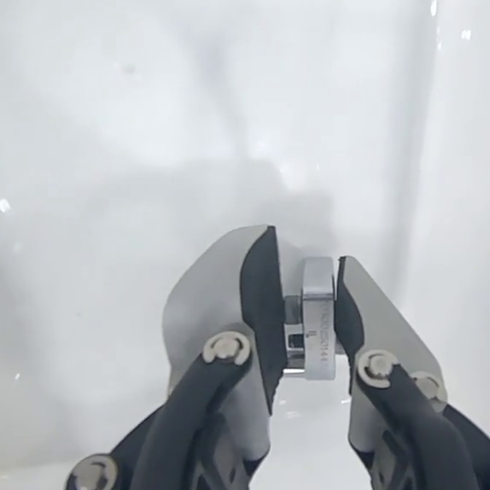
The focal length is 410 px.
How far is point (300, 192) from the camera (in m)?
0.132
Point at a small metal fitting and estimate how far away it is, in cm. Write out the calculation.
Location: (319, 335)
Endpoints: (309, 257), (309, 380)
Apparent size = 380 − 257 = 123 px
Actual size ≈ 3.9 cm
Distance = focal length × actual size ÷ apparent size = 410 × 3.9 ÷ 123 = 13.0 cm
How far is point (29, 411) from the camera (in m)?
0.142
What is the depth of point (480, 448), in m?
0.079
